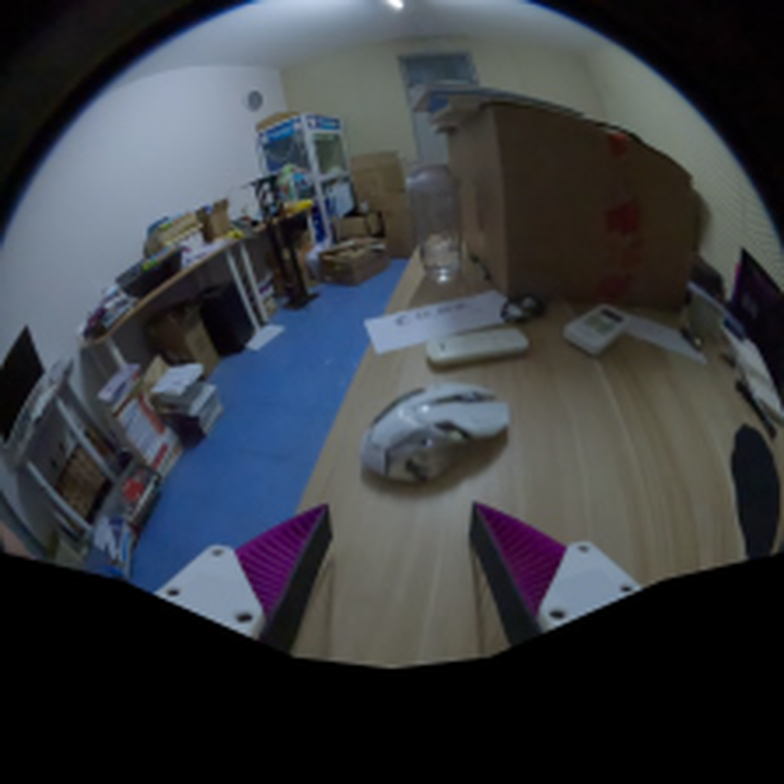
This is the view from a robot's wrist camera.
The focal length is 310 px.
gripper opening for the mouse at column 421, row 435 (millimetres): 68
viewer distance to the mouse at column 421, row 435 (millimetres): 223
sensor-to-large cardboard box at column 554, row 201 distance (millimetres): 312
